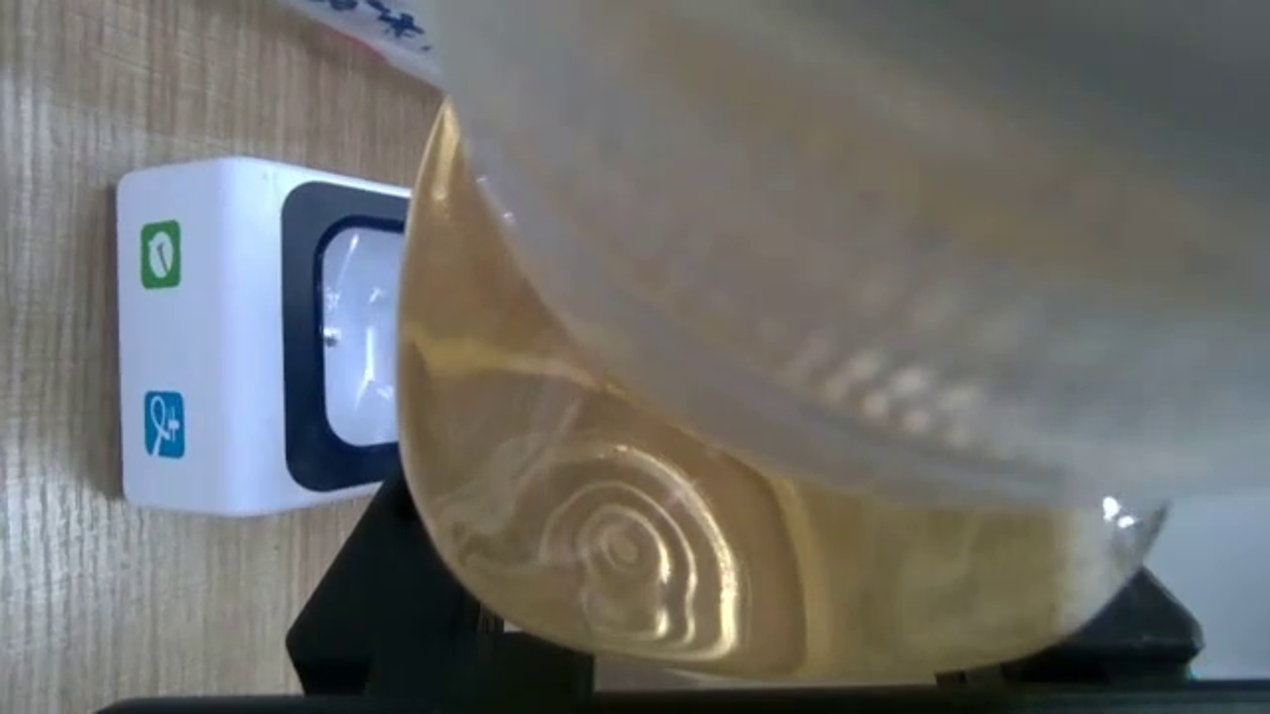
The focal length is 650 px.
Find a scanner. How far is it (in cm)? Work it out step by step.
Location: (197, 340)
Edges: (261, 159), (261, 514)
Size in pixels = 514 - 159 = 355 px
Actual size ~ 9.1 cm
Distance = focal length * actual size / size in pixels = 650 * 9.1 / 355 = 16.7 cm
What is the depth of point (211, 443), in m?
0.17
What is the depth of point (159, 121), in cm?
19.3
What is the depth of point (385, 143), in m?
0.27
